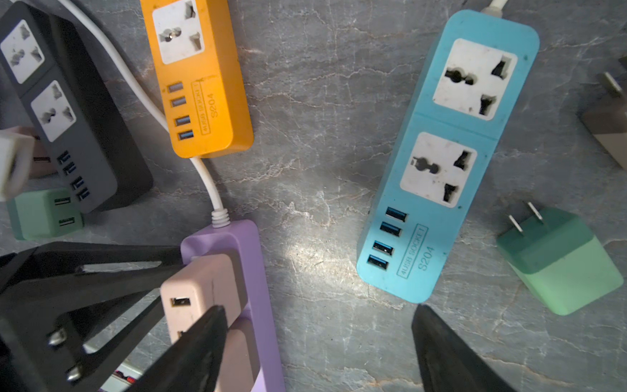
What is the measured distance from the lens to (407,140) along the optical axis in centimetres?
14.0

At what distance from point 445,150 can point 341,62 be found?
3.61 inches

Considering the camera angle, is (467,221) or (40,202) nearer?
(467,221)

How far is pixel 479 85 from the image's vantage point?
0.419ft

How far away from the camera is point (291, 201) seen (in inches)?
7.60

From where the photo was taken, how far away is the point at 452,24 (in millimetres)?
125

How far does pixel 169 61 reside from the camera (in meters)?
0.163

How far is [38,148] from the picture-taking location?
22.1 centimetres

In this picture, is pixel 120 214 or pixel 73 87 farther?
pixel 120 214

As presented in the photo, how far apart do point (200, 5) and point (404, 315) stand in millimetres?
250

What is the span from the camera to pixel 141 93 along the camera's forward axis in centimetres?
19.9

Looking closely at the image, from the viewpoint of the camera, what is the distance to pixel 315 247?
0.639ft

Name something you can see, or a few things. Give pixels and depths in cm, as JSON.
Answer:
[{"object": "pink plug", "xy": [198, 287], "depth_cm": 13.4}, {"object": "green plug", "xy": [562, 261], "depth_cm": 13.7}, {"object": "blue strip", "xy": [451, 153], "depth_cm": 13.6}]

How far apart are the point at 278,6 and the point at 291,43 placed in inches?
1.06

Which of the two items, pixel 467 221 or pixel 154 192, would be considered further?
pixel 154 192

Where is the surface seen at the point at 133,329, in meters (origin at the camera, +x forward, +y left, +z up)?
(0.150, 0.107, -0.074)

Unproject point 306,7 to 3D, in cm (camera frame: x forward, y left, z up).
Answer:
(16.8, 0.5, 12.7)

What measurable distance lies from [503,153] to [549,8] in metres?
0.085
